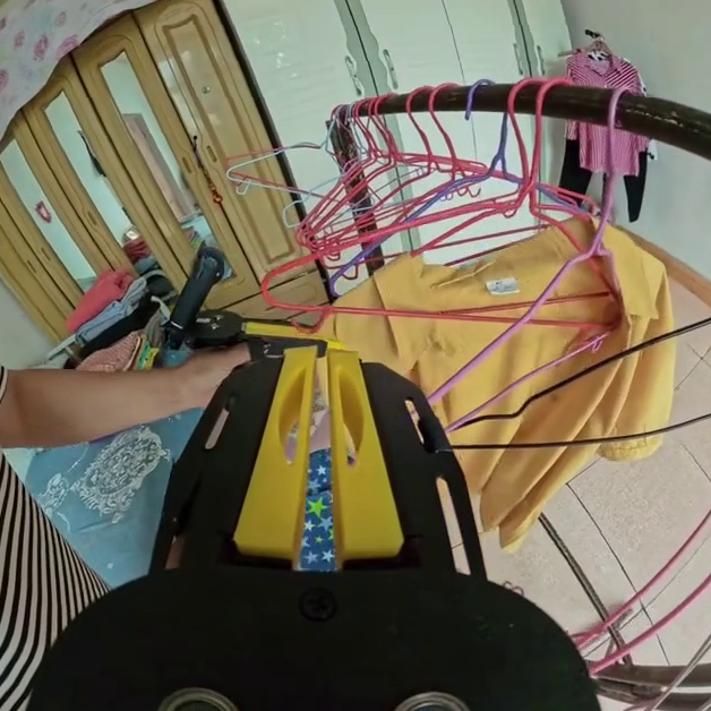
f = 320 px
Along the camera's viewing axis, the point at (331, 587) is 1.9 in out.
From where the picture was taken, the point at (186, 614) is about 1.5 in away.
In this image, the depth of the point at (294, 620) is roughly 1.6 in.
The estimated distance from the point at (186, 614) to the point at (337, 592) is 1.1 in.
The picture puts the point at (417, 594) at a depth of 1.8 in.
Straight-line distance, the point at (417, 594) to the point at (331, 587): 0.6 in.
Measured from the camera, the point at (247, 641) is 1.4 in away.
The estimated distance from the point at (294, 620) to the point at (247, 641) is 0.3 in.
